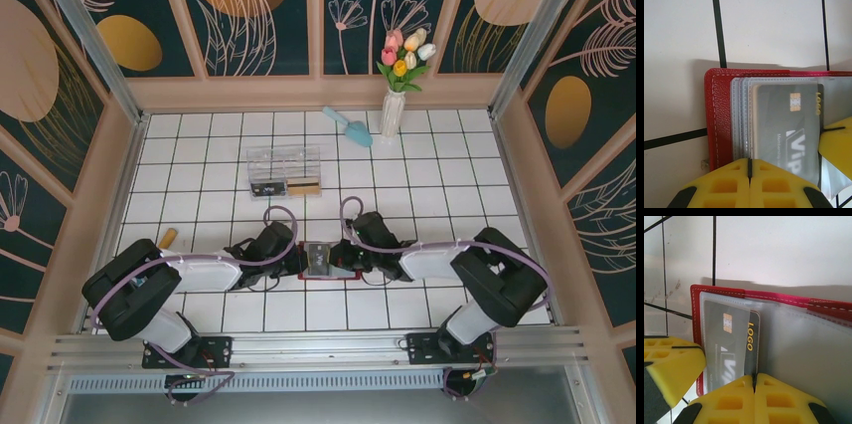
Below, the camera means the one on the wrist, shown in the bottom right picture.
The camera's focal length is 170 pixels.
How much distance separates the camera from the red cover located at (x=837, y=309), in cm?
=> approx. 6.8 cm
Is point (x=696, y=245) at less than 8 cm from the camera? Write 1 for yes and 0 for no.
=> 0
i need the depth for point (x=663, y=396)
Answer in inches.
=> approx. 4.3 in
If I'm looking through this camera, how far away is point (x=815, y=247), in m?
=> approx. 0.077 m
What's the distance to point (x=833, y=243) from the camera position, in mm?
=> approx. 71 mm
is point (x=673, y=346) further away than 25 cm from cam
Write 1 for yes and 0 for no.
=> 0
